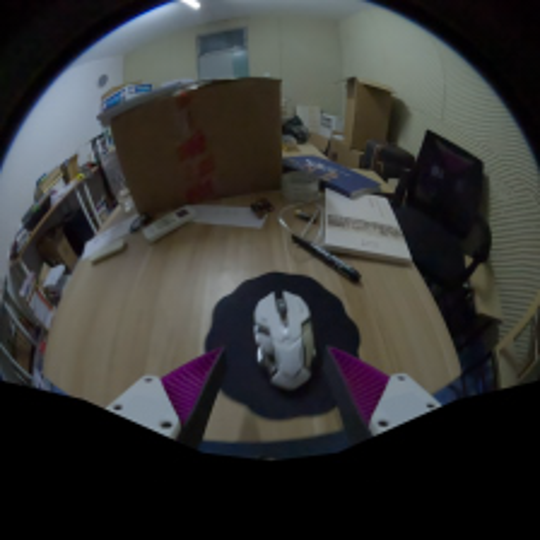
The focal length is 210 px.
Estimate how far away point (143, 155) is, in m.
0.380
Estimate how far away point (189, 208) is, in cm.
46.7
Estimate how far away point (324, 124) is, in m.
2.607
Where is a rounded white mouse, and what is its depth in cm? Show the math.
Location: (283, 333)
Endpoints: (258, 345), (313, 337)
Size in the image = √((313 − 258)² + (345 − 337)²) = 56 px
Physical size ≈ 6.1 cm
Distance from the camera = focal length × physical size / size in the image = 210 × 6.1 / 56 = 22.9 cm
